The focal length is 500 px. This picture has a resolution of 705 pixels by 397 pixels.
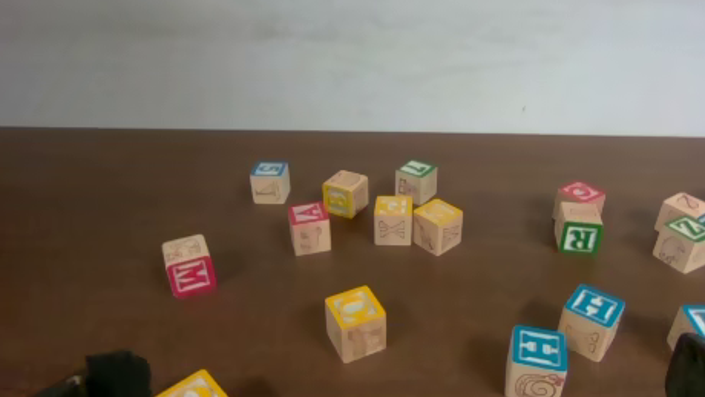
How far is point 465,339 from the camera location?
323 mm

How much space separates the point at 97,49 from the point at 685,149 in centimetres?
70.5

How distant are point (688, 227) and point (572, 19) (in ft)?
0.91

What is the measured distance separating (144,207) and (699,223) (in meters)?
0.48

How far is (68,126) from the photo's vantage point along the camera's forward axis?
2.190 feet

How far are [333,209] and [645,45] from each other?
0.40 metres

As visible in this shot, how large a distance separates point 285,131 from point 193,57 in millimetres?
136

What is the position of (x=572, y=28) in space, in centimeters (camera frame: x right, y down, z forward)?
(24.6, -19.1, 53.6)

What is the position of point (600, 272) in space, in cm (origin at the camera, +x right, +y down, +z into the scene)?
(19.4, 5.8, 37.4)

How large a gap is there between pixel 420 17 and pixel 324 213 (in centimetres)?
27.7

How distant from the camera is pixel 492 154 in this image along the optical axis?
56.3cm

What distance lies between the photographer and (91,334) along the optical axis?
0.34 m

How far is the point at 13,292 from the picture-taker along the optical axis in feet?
1.27

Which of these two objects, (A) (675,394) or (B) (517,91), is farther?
(B) (517,91)

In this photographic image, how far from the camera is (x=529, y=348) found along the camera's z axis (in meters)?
0.28

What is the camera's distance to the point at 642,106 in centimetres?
57.1

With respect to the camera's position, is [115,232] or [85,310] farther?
[115,232]

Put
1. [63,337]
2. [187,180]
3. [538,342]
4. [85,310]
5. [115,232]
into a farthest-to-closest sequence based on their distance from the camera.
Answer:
1. [187,180]
2. [115,232]
3. [85,310]
4. [63,337]
5. [538,342]

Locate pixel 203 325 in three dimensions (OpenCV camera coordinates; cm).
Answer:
(-10.1, 8.7, 34.7)

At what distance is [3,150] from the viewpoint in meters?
0.61

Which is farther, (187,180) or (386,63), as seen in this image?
(386,63)

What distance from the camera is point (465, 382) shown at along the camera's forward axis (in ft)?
0.96

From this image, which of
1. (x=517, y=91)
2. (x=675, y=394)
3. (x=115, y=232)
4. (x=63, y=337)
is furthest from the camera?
(x=517, y=91)
